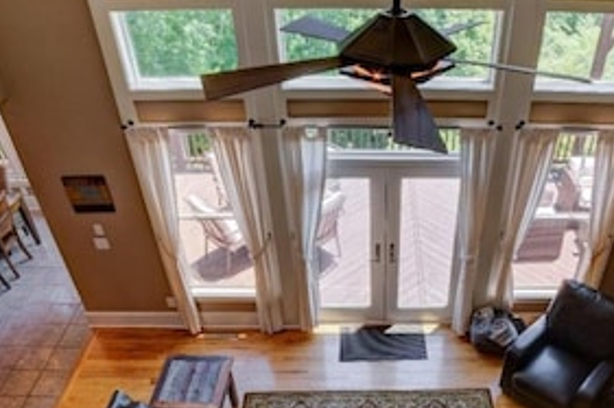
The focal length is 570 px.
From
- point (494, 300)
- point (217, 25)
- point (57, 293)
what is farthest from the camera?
point (57, 293)

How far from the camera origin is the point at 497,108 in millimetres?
4789

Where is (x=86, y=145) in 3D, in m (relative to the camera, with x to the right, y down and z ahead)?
(-1.92, -0.48, 5.47)

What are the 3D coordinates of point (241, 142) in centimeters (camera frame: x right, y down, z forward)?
(-53, -50, 520)

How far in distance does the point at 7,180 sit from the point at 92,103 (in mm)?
4036

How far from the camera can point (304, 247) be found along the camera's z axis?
5667 mm

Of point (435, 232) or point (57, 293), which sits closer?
point (435, 232)

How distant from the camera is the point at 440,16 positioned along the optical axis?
4.56 m

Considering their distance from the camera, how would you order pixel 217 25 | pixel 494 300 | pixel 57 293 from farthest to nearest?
pixel 57 293 > pixel 494 300 > pixel 217 25

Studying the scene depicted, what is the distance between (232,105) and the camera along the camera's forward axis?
16.8 ft

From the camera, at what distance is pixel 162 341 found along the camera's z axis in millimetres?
6318

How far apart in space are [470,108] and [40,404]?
16.0ft

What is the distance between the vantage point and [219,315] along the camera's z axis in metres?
6.35

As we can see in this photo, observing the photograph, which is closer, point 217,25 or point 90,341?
point 217,25

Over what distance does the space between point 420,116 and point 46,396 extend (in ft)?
16.6

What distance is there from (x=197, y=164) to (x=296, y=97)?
50.6 inches

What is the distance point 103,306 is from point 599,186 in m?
5.27

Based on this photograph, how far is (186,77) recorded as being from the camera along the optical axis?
204 inches

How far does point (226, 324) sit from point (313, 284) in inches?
46.1

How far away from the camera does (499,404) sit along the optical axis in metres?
5.08

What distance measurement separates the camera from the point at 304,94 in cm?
501

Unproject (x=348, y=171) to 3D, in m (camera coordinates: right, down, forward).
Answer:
(0.43, -0.28, 5.48)

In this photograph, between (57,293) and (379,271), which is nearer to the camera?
(379,271)
